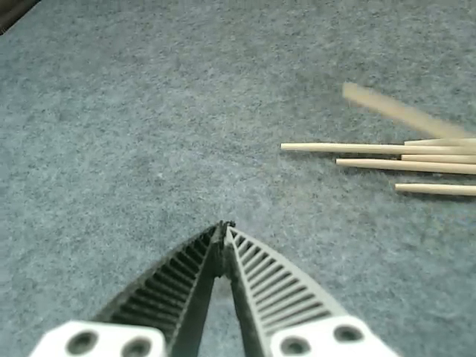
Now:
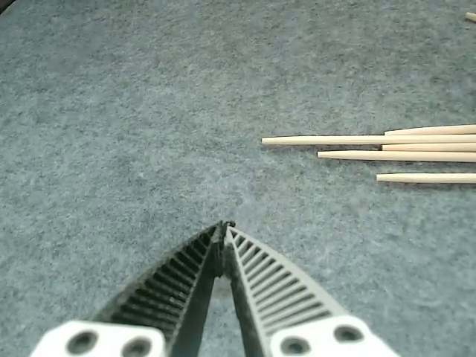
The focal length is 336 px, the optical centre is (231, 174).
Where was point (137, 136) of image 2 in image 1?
[157, 137]
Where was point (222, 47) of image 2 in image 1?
[242, 52]
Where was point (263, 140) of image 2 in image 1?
[282, 145]
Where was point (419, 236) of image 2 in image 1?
[436, 247]
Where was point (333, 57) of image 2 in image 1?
[354, 66]
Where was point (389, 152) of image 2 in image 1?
[408, 162]
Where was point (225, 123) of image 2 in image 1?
[244, 128]
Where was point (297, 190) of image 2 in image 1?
[314, 196]
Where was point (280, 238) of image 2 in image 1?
[296, 243]
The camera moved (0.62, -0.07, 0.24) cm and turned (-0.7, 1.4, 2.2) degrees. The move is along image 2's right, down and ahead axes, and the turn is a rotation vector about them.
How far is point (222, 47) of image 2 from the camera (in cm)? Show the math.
Same point in image 1: (242, 52)
Lens distortion: small
Without the rotation = (242, 52) rotated by (0.7, -1.4, -2.2) degrees = (229, 47)
Shift in x = 229 − 222 = 7 px, too small to triangulate
Depth ≈ 28.6 cm
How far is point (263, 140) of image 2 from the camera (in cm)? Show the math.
Same point in image 1: (282, 145)
Lens distortion: small
Without the rotation = (282, 145) rotated by (0.7, -1.4, -2.2) degrees = (272, 139)
Shift in x = 272 − 263 = 9 px, too small to triangulate
Depth ≈ 22.7 cm
